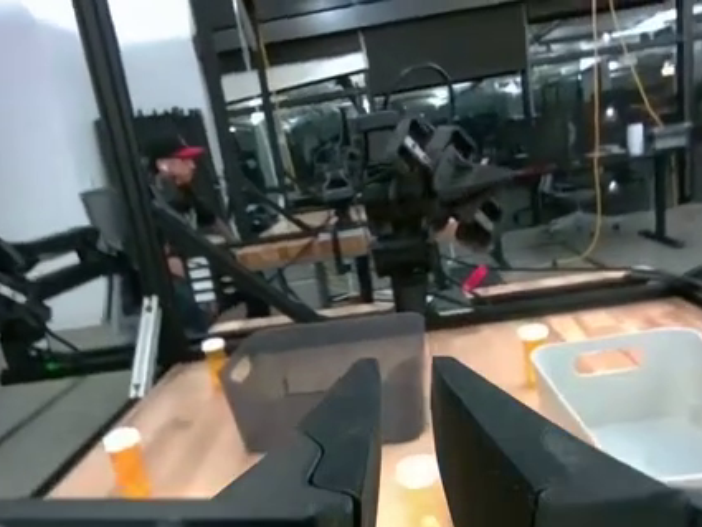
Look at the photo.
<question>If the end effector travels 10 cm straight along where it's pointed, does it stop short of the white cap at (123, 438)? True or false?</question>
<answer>True.</answer>
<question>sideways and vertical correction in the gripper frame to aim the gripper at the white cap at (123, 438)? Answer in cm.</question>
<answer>Left by 21.1 cm; down by 21.3 cm.</answer>
